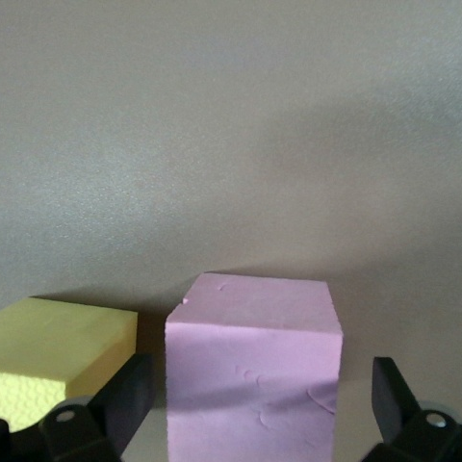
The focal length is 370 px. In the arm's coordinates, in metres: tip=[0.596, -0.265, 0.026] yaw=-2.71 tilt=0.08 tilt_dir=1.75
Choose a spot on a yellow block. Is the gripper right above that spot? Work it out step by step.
Yellow block: at (45, 351)
Where the gripper would land: (263, 376)
Error right in the picture ~ -0.086 m
Error up in the picture ~ 0.019 m
Picture right, in the arm's axes = (cos(yaw), sin(yaw)) = (cos(-2.71), sin(-2.71)) = (-0.908, -0.418)
Picture up, in the arm's axes = (-sin(yaw), cos(yaw)) = (0.418, -0.908)
Move = error right * picture right + error up * picture up = -0.086 * (-0.908, -0.418) + 0.019 * (0.418, -0.908) = (0.086, 0.019) m
New position = tip + move = (0.596, -0.265) + (0.086, 0.019) = (0.682, -0.246) m
Length of the move = sqrt(0.086**2 + 0.019**2) = 0.088 m
Lined up (within 0.02 m)? 0.088 >= 0.02, so no
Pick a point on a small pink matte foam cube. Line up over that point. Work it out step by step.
Small pink matte foam cube: at (255, 342)
Where the gripper would land: (263, 376)
Error right in the picture ~ 0.001 m
Error up in the picture ~ 0.029 m
Picture right, in the arm's axes = (cos(yaw), sin(yaw)) = (cos(-2.71), sin(-2.71)) = (-0.908, -0.418)
Picture up, in the arm's axes = (-sin(yaw), cos(yaw)) = (0.418, -0.908)
Move = error right * picture right + error up * picture up = 0.001 * (-0.908, -0.418) + 0.029 * (0.418, -0.908) = (0.011, -0.027) m
New position = tip + move = (0.596, -0.265) + (0.011, -0.027) = (0.607, -0.292) m
Length of the move = sqrt(0.011**2 + (-0.027)**2) = 0.029 m
Lined up to begin with (within 0.02 m)? 0.029 >= 0.02, so no
